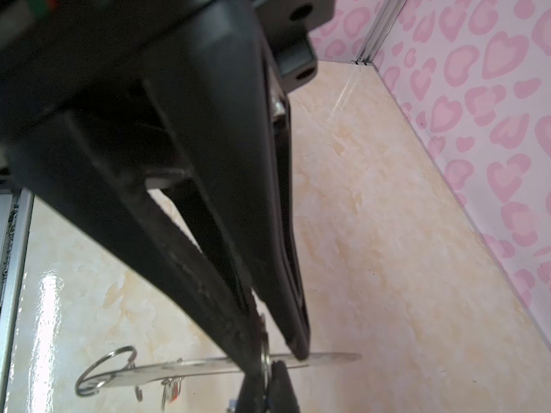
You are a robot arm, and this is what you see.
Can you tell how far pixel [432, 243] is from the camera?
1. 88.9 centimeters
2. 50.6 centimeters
2.

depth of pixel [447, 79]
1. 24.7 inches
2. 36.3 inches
1.

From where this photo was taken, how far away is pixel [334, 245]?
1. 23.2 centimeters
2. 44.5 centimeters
2.

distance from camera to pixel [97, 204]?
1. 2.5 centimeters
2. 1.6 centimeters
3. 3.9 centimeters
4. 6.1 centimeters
4.

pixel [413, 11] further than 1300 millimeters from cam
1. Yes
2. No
2.

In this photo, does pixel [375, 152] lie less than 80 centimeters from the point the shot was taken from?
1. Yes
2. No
1.

